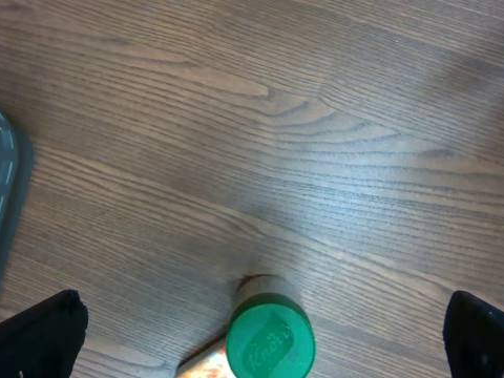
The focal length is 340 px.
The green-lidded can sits 164 mm from the gripper's fingertips.
